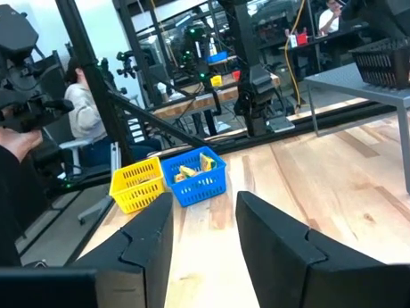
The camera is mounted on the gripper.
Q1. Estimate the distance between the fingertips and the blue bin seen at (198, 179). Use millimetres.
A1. 422 mm

